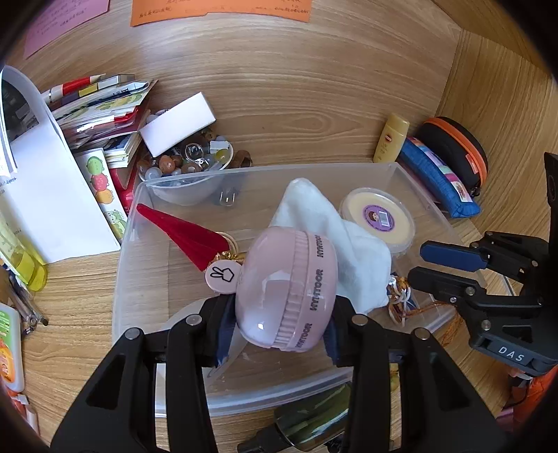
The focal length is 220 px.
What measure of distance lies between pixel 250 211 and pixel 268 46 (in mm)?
202

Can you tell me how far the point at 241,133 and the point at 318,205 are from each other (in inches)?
8.13

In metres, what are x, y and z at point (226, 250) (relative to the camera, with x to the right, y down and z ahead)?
(-0.040, 0.019, 0.156)

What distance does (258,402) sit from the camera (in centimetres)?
6.7

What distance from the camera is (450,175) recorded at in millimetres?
252

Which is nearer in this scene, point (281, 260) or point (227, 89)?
point (281, 260)

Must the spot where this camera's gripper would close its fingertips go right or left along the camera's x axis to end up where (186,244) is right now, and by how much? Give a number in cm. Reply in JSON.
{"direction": "left", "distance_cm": 6.2}

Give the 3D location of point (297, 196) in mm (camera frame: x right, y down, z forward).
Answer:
(10, -16, 117)

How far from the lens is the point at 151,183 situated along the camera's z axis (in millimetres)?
148

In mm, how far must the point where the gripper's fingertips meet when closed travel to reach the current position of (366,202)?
98

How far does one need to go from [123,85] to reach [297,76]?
0.21 metres

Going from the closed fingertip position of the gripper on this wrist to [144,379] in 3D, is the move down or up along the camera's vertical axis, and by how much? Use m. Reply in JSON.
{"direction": "down", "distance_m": 0.018}

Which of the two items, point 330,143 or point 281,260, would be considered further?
point 330,143

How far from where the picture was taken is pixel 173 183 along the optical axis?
155 millimetres

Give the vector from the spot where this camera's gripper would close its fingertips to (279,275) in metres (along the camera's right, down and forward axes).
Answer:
(0.000, -0.016, -0.053)

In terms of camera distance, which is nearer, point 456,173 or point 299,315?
point 299,315

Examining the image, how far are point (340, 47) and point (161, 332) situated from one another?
0.34 meters

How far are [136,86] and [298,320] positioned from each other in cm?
21.3

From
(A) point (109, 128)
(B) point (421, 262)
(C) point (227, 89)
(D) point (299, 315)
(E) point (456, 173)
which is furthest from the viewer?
(E) point (456, 173)

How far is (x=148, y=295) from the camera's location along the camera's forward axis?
160 millimetres

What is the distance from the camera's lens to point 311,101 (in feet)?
0.87

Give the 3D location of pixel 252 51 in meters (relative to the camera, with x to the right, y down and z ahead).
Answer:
(-0.032, -0.206, 0.189)

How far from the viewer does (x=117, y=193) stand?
154mm

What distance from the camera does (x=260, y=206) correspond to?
0.21 m

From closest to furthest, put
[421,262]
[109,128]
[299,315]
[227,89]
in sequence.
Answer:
1. [299,315]
2. [109,128]
3. [421,262]
4. [227,89]

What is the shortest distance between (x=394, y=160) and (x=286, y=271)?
0.34m

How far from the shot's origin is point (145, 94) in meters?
0.13
